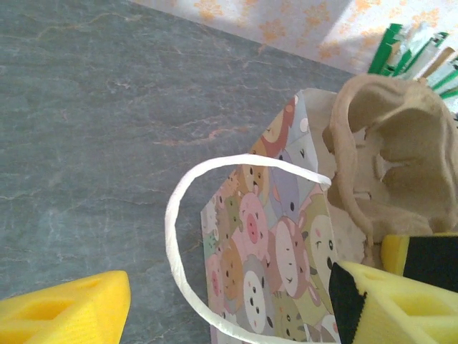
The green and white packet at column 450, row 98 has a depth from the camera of 37 centimetres.
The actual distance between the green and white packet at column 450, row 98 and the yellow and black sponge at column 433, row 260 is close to 35 centimetres.
